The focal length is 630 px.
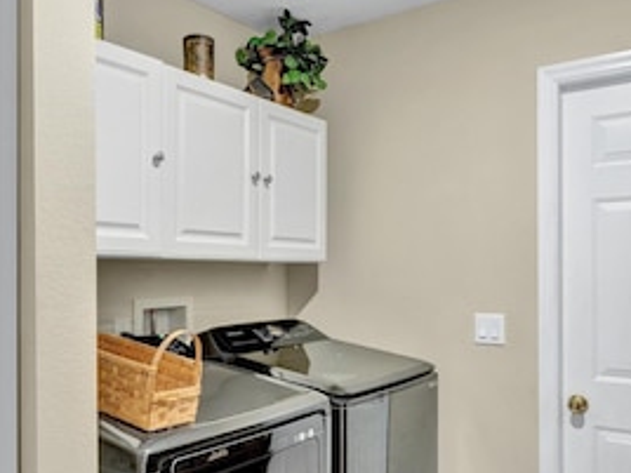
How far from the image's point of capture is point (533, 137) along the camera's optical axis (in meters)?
2.36

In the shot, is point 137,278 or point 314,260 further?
point 314,260

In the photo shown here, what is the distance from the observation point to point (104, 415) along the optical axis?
4.78 feet

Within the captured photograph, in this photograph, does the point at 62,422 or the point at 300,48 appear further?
the point at 300,48

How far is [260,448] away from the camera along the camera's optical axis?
1594 millimetres

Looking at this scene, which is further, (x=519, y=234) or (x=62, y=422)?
(x=519, y=234)

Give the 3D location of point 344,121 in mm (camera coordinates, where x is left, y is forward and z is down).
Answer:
(-132, 2853, -508)

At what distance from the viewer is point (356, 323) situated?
276 centimetres

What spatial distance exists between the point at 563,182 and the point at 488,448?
3.45 feet

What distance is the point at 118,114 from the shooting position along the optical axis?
74.6 inches

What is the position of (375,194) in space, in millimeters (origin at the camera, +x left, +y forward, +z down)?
(-261, 2749, -176)

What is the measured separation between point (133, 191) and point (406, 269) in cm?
122

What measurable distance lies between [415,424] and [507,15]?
158cm

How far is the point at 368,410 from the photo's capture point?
205 centimetres

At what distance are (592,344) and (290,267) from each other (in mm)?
1348

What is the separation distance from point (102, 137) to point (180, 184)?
33cm

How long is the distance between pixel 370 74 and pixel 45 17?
1.83m

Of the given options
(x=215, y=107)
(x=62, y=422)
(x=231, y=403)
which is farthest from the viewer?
(x=215, y=107)

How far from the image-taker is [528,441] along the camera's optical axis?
2.32 m

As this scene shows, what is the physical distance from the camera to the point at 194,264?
2.50 m

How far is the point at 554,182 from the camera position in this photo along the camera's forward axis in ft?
7.59

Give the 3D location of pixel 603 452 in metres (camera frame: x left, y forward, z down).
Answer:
(-1.03, 2.22, 0.78)

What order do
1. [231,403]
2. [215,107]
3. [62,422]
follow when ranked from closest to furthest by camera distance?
1. [62,422]
2. [231,403]
3. [215,107]
